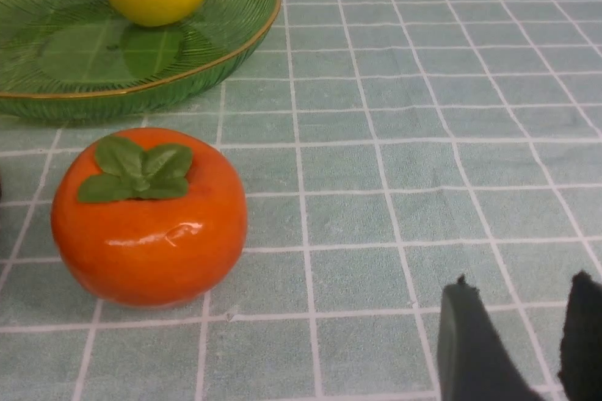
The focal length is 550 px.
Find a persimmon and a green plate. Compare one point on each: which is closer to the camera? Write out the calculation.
Persimmon: pixel (149, 218), depth ≈ 21.7 cm
Green plate: pixel (22, 43), depth ≈ 42.2 cm
Depths: 21.7 < 42.2
Answer: persimmon
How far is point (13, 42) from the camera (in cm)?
42.1
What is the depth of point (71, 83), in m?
0.387
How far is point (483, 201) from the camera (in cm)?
31.3
